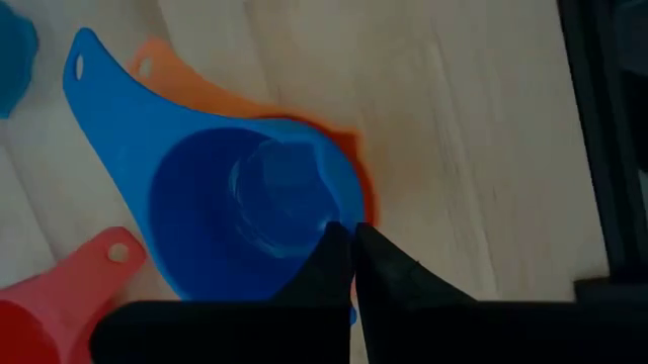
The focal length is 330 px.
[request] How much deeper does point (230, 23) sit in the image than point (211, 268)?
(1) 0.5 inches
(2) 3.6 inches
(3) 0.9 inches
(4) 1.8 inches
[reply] (4)
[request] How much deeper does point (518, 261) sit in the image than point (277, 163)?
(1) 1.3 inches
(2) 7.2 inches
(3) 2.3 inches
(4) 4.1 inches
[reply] (1)
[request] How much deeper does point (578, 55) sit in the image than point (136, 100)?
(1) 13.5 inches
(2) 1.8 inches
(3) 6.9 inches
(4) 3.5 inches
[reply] (2)
